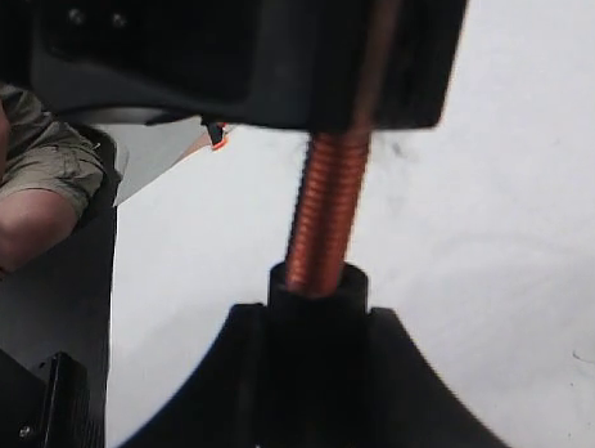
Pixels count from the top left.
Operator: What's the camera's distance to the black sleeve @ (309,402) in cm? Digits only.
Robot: 11.0
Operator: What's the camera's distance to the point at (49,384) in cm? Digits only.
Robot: 46.3
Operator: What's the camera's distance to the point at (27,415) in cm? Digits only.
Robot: 44.0
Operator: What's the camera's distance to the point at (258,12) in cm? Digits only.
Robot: 8.0
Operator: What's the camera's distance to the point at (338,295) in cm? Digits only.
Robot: 10.6
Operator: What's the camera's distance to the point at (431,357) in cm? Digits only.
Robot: 32.5
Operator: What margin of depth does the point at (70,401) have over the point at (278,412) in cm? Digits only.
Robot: 34.5
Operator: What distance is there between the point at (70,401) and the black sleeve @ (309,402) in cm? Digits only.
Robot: 39.5
